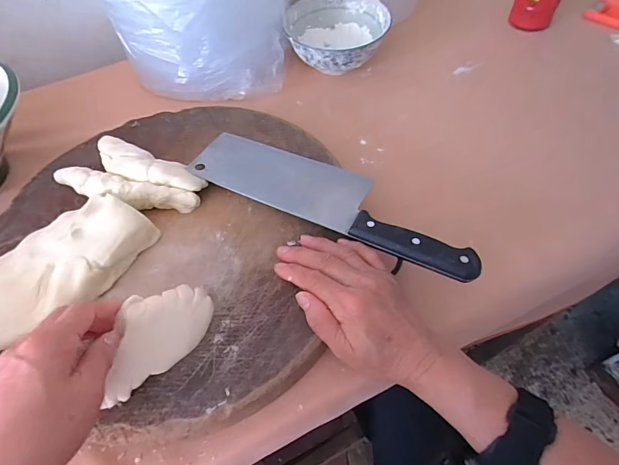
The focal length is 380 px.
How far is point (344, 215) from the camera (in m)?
0.37
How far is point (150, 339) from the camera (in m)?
0.28
